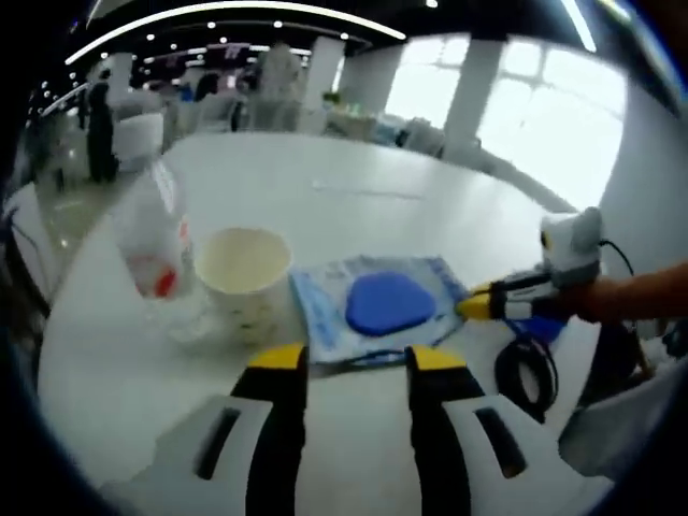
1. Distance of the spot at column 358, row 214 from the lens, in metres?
The spot at column 358, row 214 sits about 0.410 metres away.
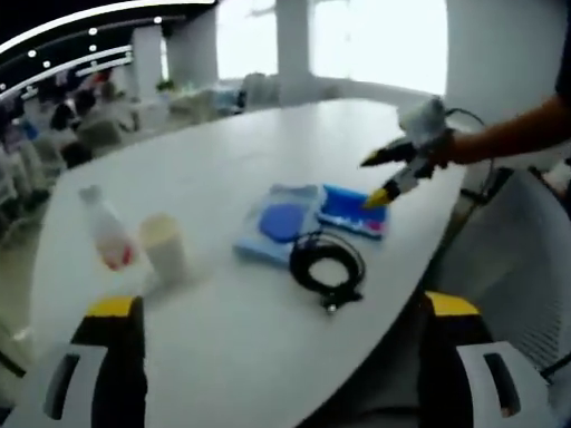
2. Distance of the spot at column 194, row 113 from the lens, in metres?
The spot at column 194, row 113 sits about 3.161 metres away.
